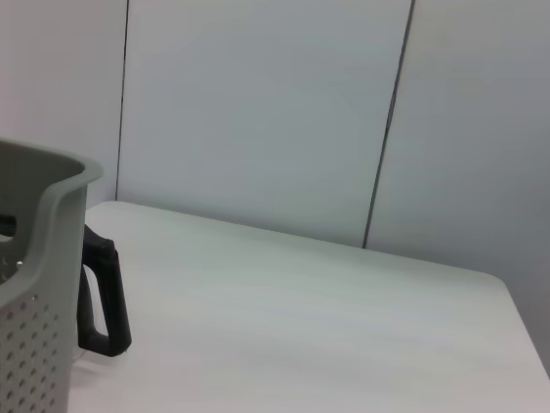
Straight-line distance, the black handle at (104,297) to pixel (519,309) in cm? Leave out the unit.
62.7
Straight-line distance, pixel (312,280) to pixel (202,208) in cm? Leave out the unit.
25.5
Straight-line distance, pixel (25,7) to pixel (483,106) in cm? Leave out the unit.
56.8
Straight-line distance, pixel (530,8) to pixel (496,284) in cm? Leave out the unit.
35.1
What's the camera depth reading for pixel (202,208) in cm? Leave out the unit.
89.8
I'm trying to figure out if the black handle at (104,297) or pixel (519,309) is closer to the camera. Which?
black handle at (104,297)
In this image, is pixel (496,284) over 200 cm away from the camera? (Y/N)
N
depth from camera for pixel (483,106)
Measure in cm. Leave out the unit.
79.7
